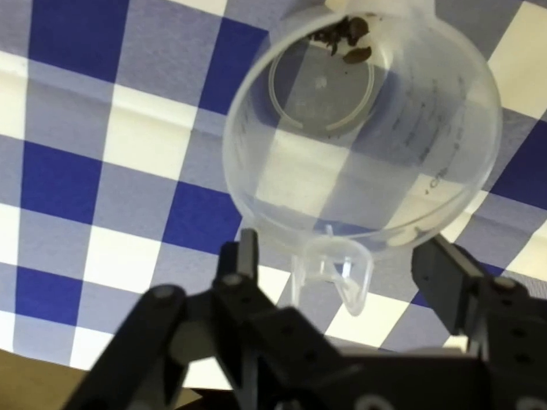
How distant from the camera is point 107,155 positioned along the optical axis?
0.223 m

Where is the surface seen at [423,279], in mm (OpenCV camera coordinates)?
(55, 27, 158)

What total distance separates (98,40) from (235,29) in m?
0.063

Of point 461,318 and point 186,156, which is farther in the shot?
point 186,156

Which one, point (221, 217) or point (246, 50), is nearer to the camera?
point (246, 50)

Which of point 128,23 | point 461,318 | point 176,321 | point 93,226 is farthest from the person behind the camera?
point 93,226

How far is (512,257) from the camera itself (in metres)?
0.274

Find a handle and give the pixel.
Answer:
(363,268)

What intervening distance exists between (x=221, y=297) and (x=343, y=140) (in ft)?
0.436

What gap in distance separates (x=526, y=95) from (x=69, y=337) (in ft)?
1.033

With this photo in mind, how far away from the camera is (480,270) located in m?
0.135

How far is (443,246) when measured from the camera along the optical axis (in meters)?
0.148

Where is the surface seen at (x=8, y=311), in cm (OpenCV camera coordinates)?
(-17.6, 7.1, 27.6)

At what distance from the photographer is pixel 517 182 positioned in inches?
9.68

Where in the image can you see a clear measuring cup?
(292, 180)

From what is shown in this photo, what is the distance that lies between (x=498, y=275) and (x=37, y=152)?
285mm

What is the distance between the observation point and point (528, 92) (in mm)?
219

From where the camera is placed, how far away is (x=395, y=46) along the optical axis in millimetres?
195

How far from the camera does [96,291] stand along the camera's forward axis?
0.891 ft
